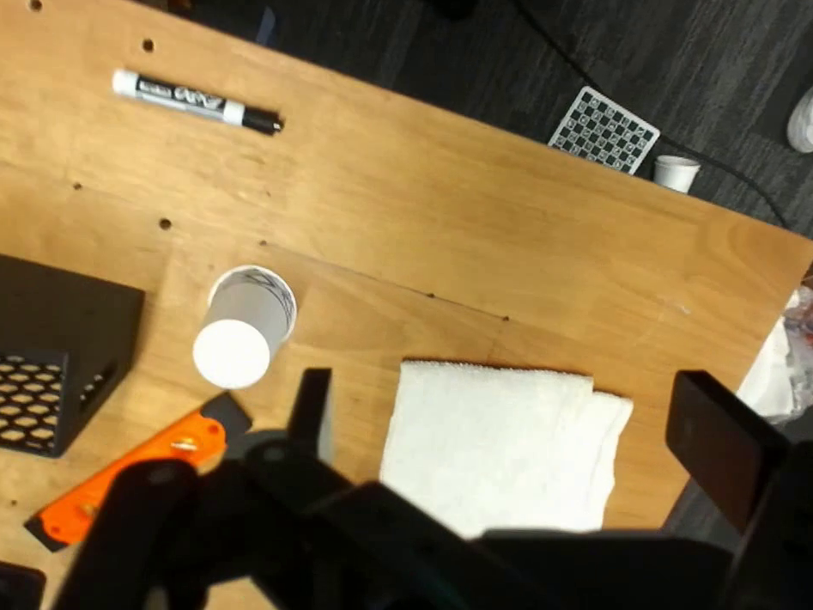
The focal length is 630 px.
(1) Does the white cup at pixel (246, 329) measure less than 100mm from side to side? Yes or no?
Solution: yes
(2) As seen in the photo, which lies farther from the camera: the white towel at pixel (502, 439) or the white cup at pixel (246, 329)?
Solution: the white towel
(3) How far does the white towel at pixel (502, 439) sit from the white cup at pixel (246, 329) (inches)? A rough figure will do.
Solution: 10in
